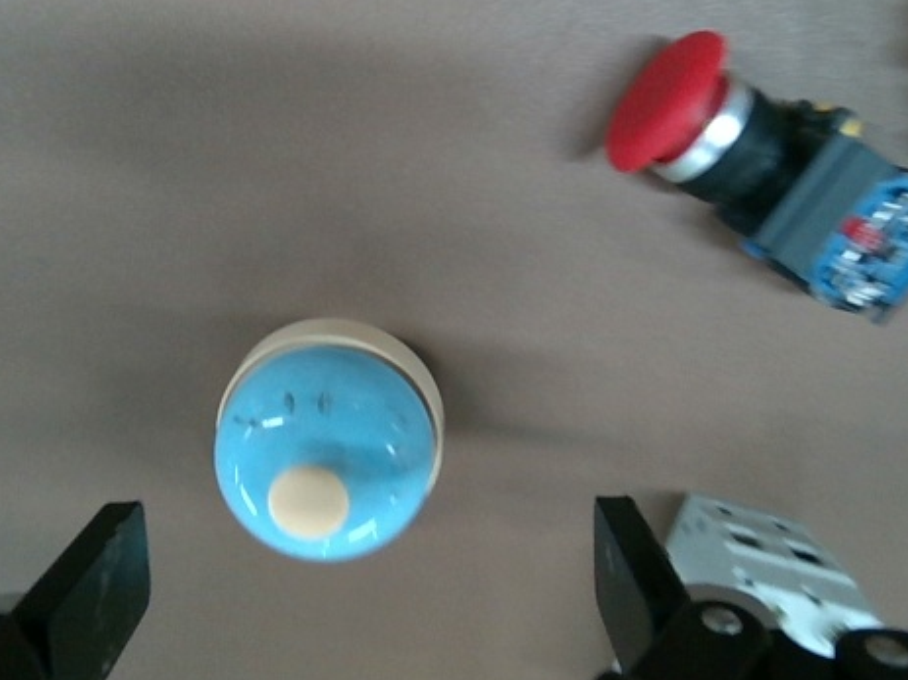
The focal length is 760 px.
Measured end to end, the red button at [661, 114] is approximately 3.7 centimetres.
